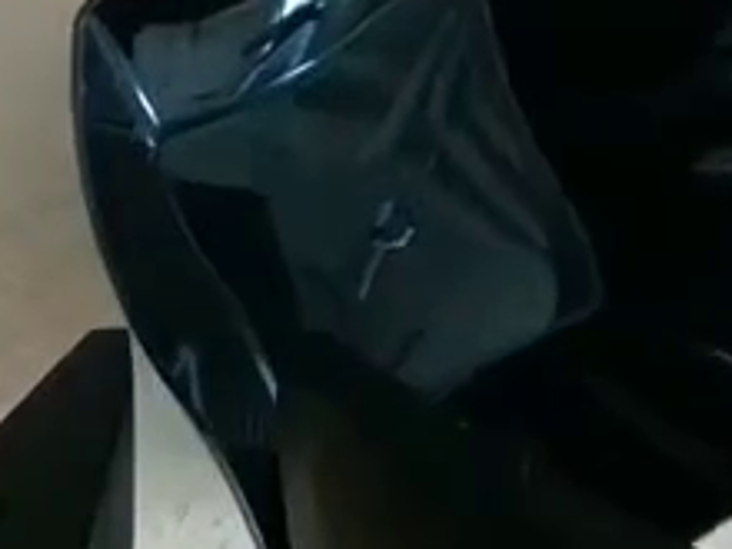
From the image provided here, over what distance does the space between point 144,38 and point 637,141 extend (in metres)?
0.062

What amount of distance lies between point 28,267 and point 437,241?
51 mm

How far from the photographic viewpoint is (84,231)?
135 mm

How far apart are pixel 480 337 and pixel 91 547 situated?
80 millimetres

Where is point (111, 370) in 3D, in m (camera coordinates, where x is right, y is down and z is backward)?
(-0.022, 0.009, -0.094)

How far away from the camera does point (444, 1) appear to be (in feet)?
0.429

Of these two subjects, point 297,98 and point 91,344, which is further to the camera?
point 297,98

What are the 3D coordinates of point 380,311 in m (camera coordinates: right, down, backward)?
(0.001, 0.004, -0.134)

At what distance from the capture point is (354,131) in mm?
129

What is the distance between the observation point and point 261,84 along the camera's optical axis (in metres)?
0.122

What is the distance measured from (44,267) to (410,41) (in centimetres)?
5.3

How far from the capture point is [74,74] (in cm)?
11.4

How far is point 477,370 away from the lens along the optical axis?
0.463 ft

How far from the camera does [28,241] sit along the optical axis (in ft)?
0.432

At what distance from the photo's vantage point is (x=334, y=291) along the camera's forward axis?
130mm

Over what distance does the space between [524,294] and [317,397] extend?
0.055 meters

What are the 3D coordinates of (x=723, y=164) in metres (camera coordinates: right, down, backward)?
(0.041, -0.013, -0.140)

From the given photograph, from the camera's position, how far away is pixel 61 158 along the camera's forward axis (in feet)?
0.434
